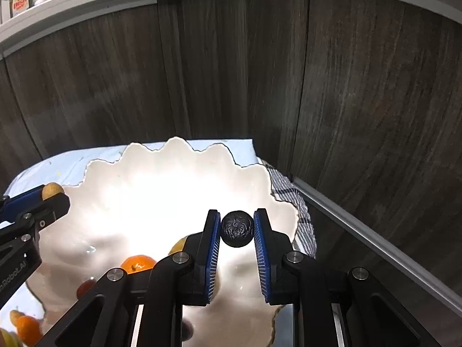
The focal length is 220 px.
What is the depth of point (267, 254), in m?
0.080
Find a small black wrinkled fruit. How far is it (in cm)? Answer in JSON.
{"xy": [236, 223], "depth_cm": 11.5}
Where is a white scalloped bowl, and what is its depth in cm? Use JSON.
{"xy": [135, 204], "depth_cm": 26.7}
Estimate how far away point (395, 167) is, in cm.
21.7
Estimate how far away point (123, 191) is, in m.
0.266
